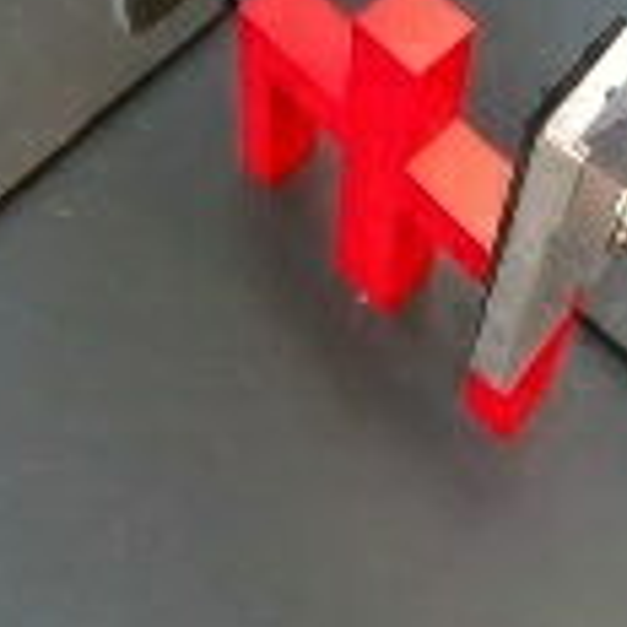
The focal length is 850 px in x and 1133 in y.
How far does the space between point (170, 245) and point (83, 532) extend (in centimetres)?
10.7

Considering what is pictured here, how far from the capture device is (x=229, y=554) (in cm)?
30.8

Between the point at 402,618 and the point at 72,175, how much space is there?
0.21 m

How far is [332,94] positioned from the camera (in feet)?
1.05

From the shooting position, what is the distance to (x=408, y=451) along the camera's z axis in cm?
33.1

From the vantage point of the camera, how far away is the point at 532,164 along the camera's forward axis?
0.373 ft

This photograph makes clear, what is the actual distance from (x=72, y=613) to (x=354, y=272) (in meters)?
0.15

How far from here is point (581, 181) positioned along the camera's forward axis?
109mm

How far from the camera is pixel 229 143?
0.40 meters

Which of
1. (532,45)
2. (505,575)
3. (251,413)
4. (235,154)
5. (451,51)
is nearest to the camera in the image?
(451,51)

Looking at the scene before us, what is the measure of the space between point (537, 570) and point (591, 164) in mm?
226

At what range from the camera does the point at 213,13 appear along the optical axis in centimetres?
43.8

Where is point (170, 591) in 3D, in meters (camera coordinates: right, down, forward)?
(-0.051, 0.075, 0.300)

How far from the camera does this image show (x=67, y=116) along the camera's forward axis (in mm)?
385

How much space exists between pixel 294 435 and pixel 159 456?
0.05 metres

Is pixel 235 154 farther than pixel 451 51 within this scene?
Yes

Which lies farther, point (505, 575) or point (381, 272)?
point (381, 272)

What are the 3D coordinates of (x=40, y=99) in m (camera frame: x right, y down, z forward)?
(-0.124, -0.073, 0.376)

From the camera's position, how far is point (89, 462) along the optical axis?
322 mm

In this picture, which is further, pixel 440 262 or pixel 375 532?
pixel 440 262

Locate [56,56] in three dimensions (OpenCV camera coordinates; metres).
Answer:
(-0.118, -0.088, 0.380)

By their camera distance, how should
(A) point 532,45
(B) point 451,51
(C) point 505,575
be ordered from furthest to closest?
(A) point 532,45, (C) point 505,575, (B) point 451,51

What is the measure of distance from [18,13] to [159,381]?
142 millimetres
